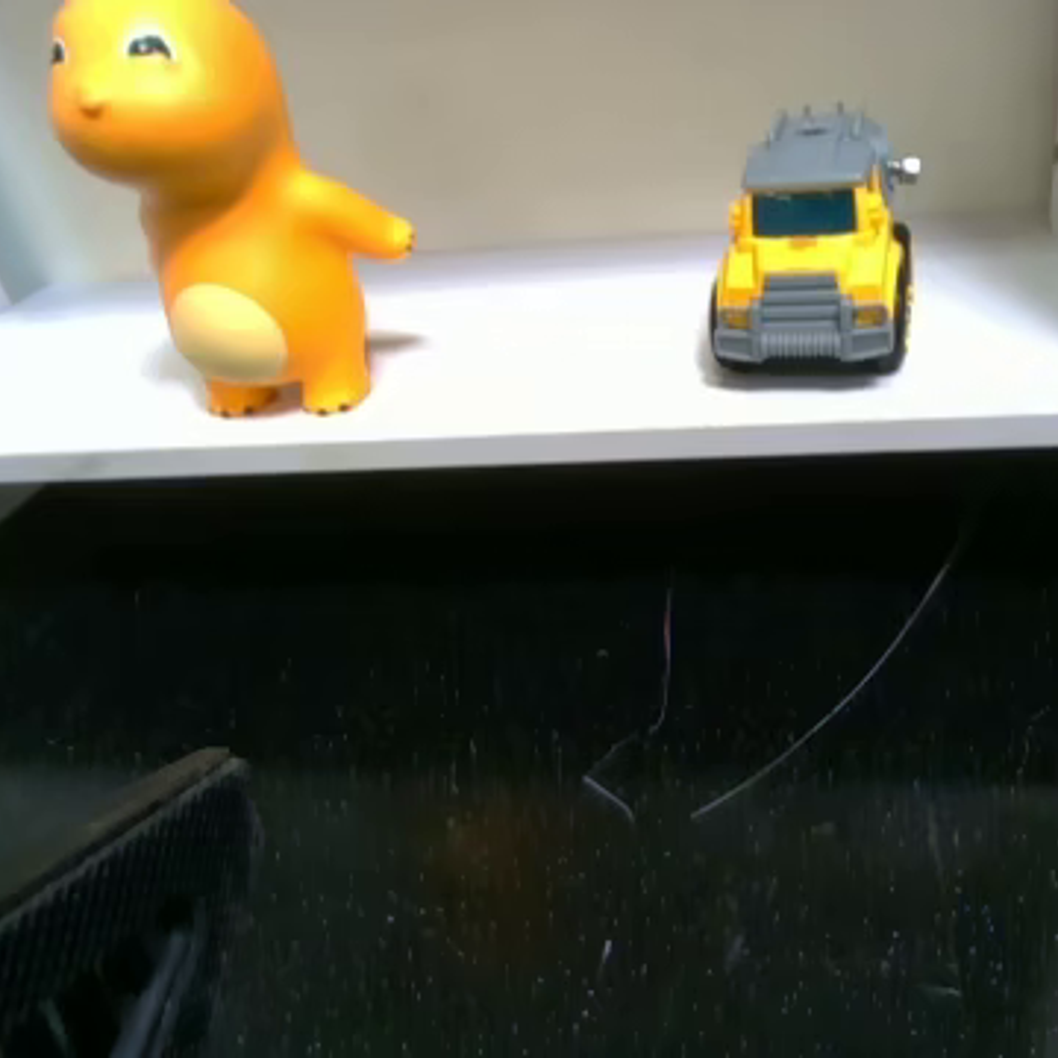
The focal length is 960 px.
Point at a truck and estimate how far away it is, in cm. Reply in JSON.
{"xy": [809, 251], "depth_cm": 28.9}
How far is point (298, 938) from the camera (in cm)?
27.2
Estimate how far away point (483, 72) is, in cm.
43.1
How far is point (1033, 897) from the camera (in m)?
0.256
